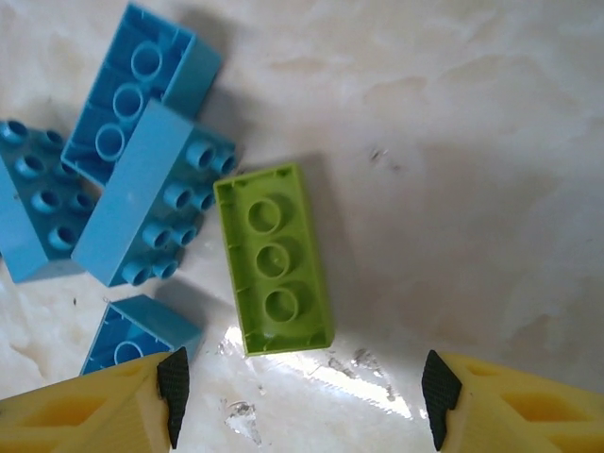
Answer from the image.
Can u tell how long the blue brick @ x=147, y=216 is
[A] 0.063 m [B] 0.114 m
A
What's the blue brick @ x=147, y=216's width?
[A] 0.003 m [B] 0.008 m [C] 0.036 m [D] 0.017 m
C
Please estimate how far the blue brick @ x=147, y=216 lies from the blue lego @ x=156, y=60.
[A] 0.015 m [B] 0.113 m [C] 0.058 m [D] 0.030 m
C
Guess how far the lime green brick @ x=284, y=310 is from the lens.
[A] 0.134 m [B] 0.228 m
A
